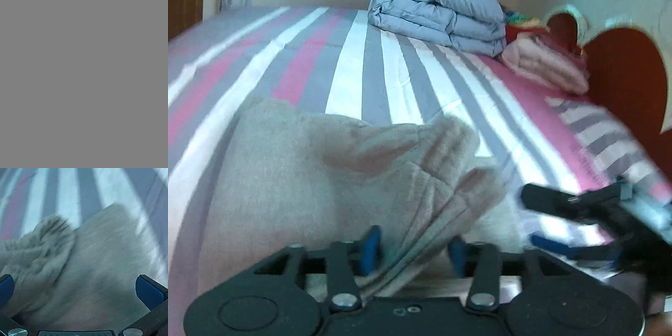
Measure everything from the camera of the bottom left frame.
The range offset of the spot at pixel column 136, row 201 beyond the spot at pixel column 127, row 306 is 90 millimeters.
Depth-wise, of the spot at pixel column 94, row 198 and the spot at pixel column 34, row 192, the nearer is the spot at pixel column 94, row 198.
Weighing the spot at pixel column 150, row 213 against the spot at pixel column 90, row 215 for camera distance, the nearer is the spot at pixel column 150, row 213.
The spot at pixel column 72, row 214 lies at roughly 323 millimeters from the camera.
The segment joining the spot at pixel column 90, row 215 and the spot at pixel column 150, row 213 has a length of 101 millimeters.
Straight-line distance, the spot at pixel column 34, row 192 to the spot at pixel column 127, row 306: 431 millimeters.
